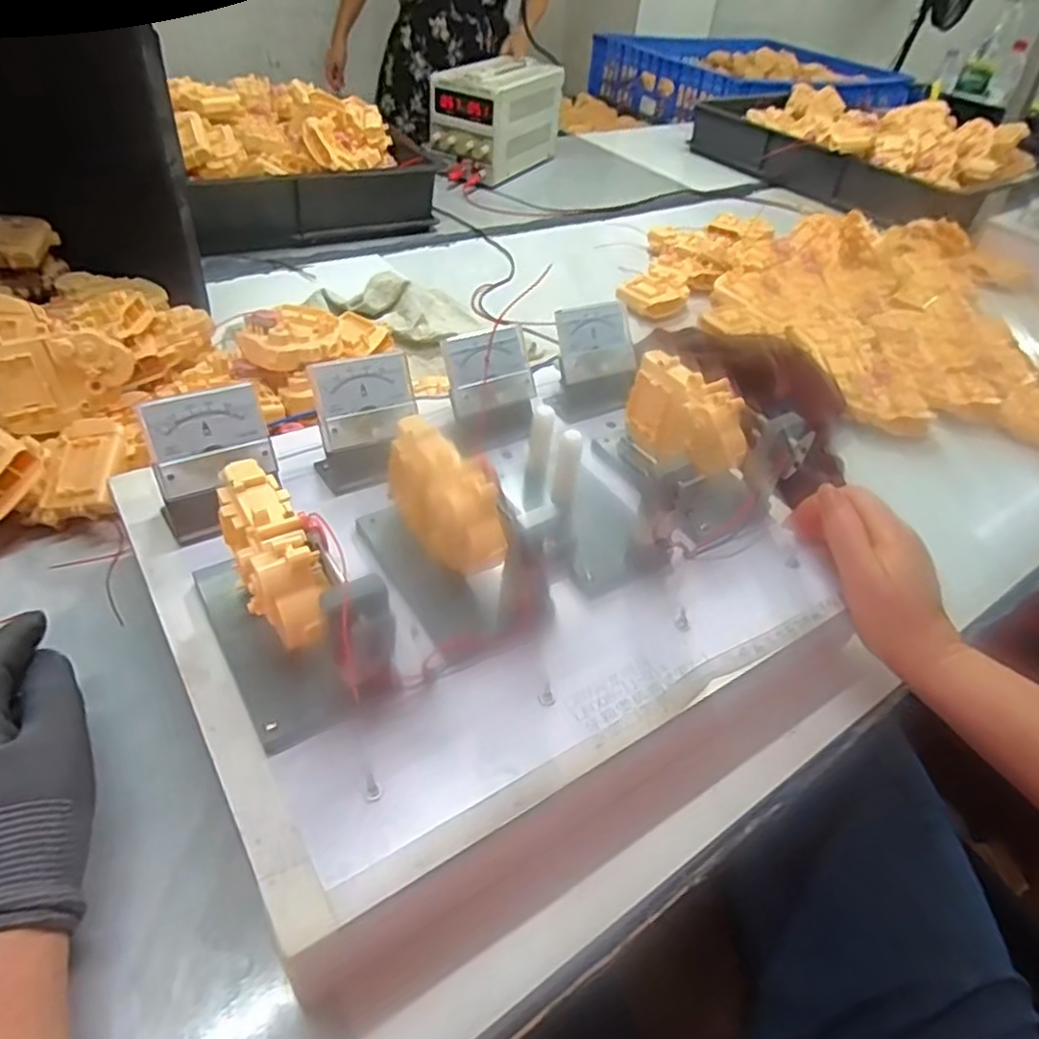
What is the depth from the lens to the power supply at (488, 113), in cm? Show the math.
Edge pixels: (429, 122), (559, 122)
True size across the view ≈ 23.2 cm
Apparent size = 559 - 429 = 130 px
Focal length ≈ 680 px
Distance = focal length · true size / apparent size = 680 · 23.2 / 130 = 121.4 cm
